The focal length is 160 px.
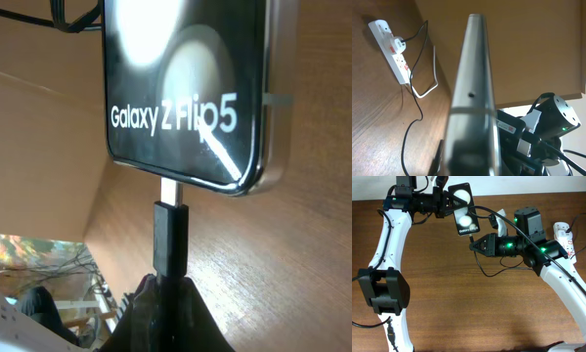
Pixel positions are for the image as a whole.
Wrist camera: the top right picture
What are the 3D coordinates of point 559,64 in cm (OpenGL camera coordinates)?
(49.5, 12.9, -82.7)

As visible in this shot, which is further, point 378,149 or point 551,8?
point 551,8

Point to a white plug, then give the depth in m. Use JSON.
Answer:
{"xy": [396, 45], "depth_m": 0.485}

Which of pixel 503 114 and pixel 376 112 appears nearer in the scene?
pixel 503 114

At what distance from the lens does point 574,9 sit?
2.313ft

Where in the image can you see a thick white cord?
[430,90]

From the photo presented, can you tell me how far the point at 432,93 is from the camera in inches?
30.50

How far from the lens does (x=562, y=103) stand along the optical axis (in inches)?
9.91

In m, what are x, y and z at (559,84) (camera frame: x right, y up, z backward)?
(0.521, 0.021, -0.876)

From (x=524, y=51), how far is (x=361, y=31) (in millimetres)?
702

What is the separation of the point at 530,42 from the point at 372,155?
0.796 meters

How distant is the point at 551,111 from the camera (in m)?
0.239

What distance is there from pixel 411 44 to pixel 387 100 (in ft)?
0.993

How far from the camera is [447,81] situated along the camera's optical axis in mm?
996

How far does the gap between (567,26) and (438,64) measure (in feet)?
2.302

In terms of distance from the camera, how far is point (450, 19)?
2.714 feet

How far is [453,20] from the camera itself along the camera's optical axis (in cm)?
82.6

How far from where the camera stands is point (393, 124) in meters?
0.487

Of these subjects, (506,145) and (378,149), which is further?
(378,149)
